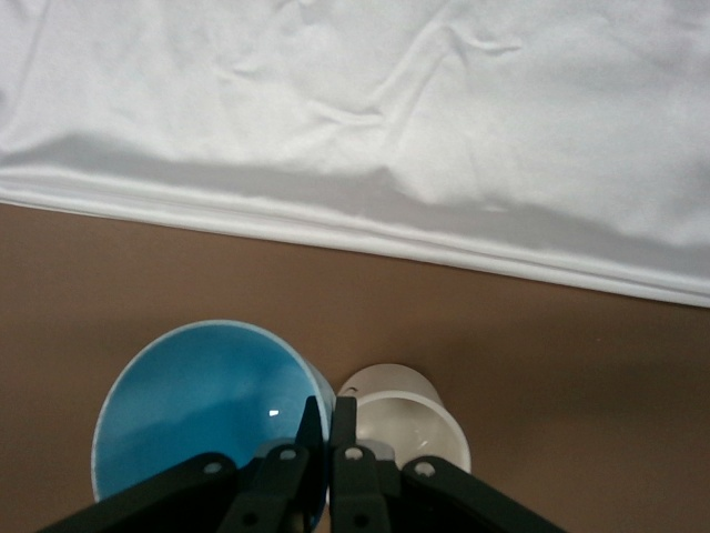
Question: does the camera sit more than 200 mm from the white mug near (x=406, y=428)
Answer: yep

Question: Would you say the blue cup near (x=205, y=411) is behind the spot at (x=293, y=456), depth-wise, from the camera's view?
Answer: yep

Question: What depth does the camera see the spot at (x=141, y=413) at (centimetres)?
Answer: About 15.6 cm from the camera.

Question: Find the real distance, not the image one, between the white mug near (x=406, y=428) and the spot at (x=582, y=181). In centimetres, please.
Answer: Close to 23.5 cm.

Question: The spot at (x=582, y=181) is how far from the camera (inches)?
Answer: Close to 13.0 in.

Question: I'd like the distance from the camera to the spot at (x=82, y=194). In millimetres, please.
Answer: About 339 mm.

